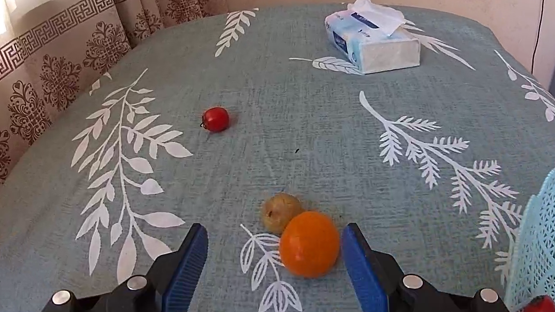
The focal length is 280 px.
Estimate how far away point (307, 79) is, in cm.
32.0
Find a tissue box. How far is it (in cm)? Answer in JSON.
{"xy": [373, 50], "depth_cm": 29.4}
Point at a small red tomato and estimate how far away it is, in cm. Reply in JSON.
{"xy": [214, 118], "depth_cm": 27.4}
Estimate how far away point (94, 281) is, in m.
0.176
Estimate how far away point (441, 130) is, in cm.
23.3
